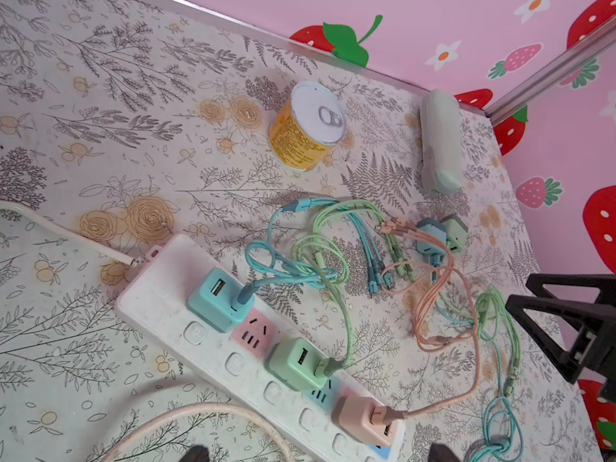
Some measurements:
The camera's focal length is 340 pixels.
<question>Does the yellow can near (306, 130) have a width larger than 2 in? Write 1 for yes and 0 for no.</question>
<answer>1</answer>
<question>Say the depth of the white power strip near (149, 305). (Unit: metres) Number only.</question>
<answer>0.267</answer>
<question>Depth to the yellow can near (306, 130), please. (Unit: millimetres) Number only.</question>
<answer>370</answer>
